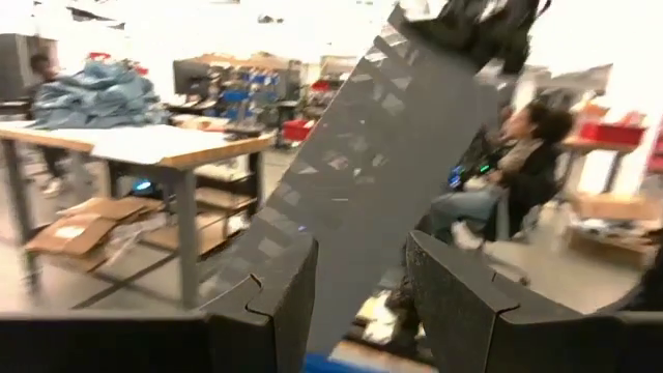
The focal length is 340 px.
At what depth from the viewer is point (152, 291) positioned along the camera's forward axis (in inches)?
81.93

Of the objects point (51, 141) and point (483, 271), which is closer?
point (483, 271)

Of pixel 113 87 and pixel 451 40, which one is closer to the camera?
pixel 451 40

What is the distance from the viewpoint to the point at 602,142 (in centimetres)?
327.4

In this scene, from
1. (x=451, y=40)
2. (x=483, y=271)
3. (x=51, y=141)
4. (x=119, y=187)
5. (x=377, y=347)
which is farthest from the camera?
(x=119, y=187)

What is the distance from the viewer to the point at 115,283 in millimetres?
2135

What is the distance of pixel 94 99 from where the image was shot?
5.348 ft

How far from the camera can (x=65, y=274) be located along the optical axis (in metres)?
2.178

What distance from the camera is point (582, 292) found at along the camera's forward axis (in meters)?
2.440

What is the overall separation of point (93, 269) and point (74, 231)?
30.0 centimetres

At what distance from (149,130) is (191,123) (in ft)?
0.760

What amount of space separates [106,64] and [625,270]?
4026 mm

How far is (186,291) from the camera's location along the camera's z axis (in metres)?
1.572

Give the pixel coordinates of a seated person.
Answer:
(513, 171)

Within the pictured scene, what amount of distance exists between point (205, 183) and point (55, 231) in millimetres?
891

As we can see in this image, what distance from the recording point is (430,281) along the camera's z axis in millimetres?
84

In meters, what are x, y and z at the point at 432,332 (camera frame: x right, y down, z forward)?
(0.025, 0.036, 0.085)

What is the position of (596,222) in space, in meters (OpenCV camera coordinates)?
(2.442, 0.306, 3.086)
